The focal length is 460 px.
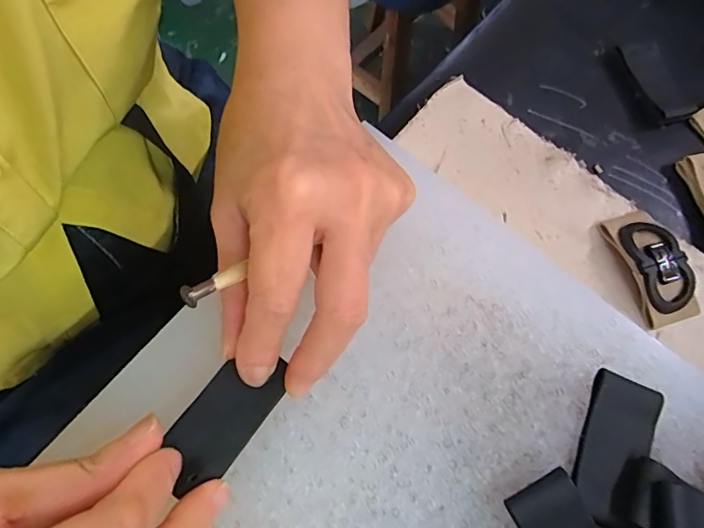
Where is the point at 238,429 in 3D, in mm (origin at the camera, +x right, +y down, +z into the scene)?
(-44, 63, 177)

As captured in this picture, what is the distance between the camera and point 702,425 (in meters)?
0.20

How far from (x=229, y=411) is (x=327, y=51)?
0.501 ft

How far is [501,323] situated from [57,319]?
0.25 m

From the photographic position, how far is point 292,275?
0.15 meters

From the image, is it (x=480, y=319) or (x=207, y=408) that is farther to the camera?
(x=480, y=319)

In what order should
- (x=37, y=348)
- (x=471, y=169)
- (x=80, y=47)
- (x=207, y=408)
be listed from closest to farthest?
(x=207, y=408)
(x=80, y=47)
(x=471, y=169)
(x=37, y=348)

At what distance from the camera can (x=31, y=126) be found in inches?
7.75

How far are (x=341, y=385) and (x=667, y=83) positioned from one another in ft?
0.94

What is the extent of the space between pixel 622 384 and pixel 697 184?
15.9 cm

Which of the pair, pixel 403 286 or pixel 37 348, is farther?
pixel 37 348

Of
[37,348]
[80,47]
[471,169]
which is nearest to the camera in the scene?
[80,47]

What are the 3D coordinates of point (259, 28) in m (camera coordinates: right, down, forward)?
(-0.038, -0.096, 0.186)

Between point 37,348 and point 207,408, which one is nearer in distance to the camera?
point 207,408

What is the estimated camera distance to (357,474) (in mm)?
185

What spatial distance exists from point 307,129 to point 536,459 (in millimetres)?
160

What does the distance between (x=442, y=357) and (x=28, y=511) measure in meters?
0.15

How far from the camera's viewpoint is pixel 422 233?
0.21 metres

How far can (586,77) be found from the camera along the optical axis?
0.31 m

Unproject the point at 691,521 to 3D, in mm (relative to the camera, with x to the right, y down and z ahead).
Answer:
(124, 94, 173)

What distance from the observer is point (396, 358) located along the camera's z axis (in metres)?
0.20

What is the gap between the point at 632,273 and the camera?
0.23 metres

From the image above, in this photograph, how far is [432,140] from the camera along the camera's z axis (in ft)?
0.83
